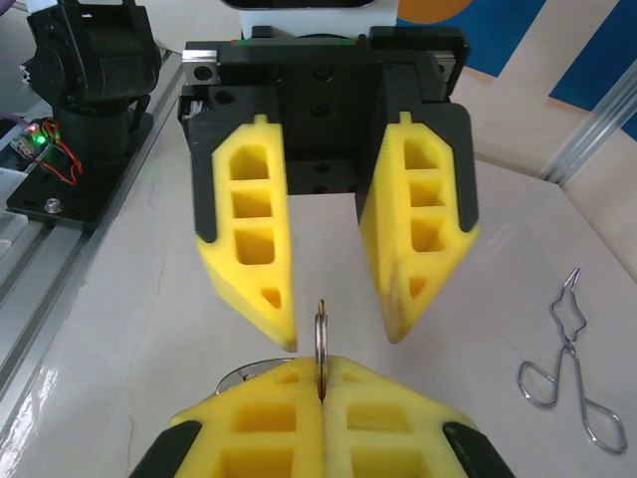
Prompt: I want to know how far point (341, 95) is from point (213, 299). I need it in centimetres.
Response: 23.7

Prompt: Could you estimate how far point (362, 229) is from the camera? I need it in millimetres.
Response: 159

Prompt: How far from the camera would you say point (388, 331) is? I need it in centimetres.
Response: 12.0

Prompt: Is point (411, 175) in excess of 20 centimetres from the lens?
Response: No.

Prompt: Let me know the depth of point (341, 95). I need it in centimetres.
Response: 13.3

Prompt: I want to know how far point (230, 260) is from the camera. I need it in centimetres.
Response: 10.5

